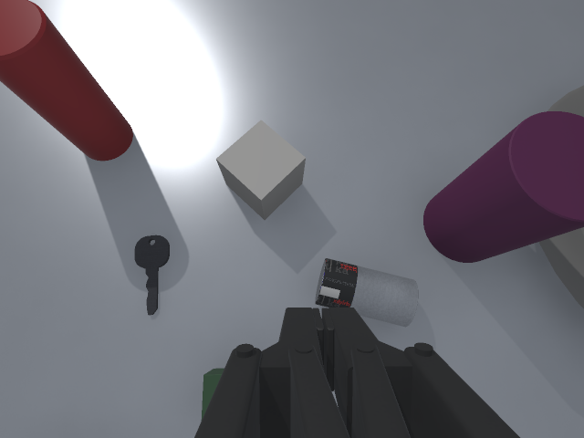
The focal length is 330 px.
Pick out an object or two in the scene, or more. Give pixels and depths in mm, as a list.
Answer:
- battery (368, 292): 168 mm
- block (262, 169): 178 mm
- key (151, 265): 192 mm
- cylinder (514, 192): 129 mm

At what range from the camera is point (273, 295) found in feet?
0.63

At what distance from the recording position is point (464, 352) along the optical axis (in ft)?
0.61

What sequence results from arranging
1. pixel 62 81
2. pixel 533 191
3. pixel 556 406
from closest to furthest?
1. pixel 533 191
2. pixel 62 81
3. pixel 556 406

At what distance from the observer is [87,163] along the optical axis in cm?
21.5

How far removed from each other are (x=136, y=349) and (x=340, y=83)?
0.714 feet

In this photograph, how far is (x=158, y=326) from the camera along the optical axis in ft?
0.61

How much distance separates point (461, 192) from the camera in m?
0.16

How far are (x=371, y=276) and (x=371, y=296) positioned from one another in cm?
1.1

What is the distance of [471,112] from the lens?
23.5cm

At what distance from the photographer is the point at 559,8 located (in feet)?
0.88

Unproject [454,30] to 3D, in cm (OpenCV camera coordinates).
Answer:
(12.8, -14.8, 25.8)

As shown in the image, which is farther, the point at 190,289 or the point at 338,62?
the point at 338,62

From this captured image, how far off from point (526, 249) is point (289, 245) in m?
0.15

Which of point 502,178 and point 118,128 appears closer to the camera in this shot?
point 502,178

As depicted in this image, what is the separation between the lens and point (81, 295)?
18.9cm

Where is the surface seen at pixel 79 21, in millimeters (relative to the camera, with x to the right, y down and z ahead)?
(-163, -151, 251)

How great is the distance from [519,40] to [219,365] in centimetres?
31.9
